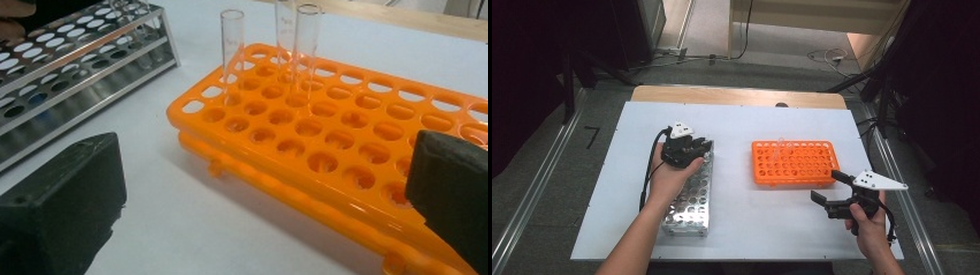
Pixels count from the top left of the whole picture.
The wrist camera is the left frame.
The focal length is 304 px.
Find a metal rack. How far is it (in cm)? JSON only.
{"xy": [45, 83], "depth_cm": 30.1}
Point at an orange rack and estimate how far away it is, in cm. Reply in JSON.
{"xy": [367, 152], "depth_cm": 18.5}
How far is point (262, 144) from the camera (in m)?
0.202
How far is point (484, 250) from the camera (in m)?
0.067
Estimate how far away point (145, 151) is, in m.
0.280
